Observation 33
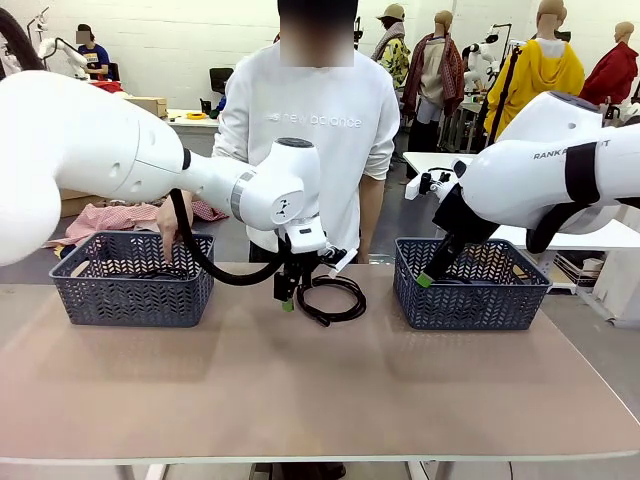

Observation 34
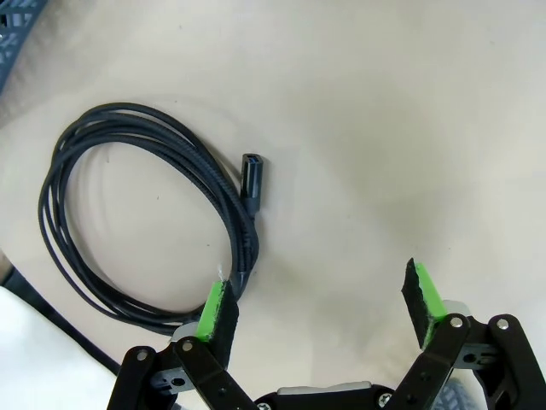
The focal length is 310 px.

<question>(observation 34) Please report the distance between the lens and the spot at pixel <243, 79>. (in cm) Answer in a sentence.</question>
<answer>The camera is 15.7cm from the spot at pixel <243, 79>.</answer>
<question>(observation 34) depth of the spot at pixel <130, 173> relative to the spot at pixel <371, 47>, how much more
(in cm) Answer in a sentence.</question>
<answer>The spot at pixel <130, 173> is farther by 4.5cm.</answer>
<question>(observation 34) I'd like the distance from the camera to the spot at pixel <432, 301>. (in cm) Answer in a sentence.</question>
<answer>The camera is 10.4cm from the spot at pixel <432, 301>.</answer>
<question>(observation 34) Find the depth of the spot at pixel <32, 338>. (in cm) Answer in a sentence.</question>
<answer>The camera is 23.4cm from the spot at pixel <32, 338>.</answer>
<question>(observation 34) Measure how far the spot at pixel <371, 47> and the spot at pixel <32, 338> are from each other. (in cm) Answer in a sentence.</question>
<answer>It comes to 38.8cm.</answer>
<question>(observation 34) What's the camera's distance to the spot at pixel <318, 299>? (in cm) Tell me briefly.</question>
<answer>21.7cm from the camera.</answer>
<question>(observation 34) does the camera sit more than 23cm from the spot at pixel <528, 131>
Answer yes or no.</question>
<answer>no</answer>
